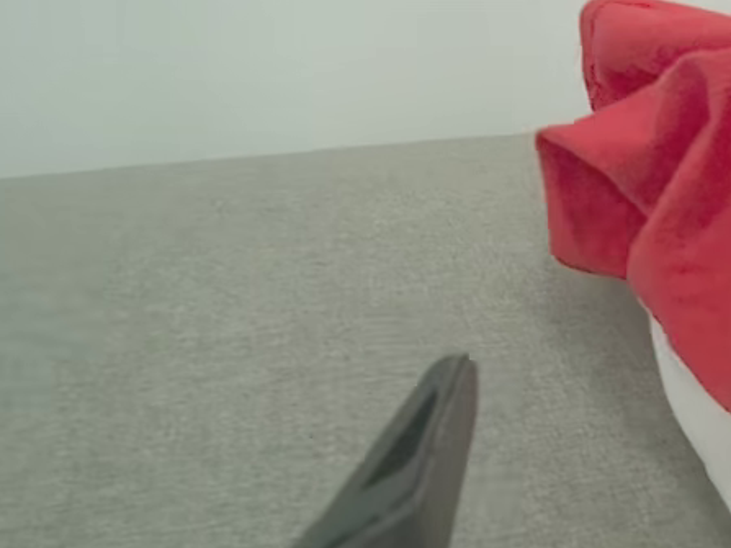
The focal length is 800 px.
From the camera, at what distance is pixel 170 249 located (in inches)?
13.51

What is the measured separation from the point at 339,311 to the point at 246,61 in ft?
1.09

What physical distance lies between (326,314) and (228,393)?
44mm

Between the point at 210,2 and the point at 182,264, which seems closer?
the point at 182,264

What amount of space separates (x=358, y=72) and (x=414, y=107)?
0.140ft

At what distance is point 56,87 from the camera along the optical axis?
1.896 ft

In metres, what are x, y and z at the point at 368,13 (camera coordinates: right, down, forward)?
(0.005, -0.171, 0.560)

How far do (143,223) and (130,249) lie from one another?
0.03m

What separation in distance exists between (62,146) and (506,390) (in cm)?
44.0

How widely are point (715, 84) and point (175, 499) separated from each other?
16.9 cm

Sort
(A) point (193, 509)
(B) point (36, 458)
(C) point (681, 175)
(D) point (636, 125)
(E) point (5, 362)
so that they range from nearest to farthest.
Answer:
1. (C) point (681, 175)
2. (D) point (636, 125)
3. (A) point (193, 509)
4. (B) point (36, 458)
5. (E) point (5, 362)

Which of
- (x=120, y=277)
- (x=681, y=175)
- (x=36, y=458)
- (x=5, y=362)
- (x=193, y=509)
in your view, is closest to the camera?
(x=681, y=175)

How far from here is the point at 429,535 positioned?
3.39 inches

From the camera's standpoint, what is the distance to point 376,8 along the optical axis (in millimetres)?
558

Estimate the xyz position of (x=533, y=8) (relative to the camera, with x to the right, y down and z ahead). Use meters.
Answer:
(0.115, -0.185, 0.559)

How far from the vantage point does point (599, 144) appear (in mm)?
198

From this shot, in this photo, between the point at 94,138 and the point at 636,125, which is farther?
the point at 94,138

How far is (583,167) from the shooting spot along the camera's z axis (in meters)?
0.22

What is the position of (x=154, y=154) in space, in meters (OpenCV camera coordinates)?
(-0.132, -0.077, 0.599)

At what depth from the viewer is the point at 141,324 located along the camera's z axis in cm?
29.4

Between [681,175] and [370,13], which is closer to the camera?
[681,175]

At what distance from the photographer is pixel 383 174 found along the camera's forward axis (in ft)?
1.29

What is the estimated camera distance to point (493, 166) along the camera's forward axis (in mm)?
385
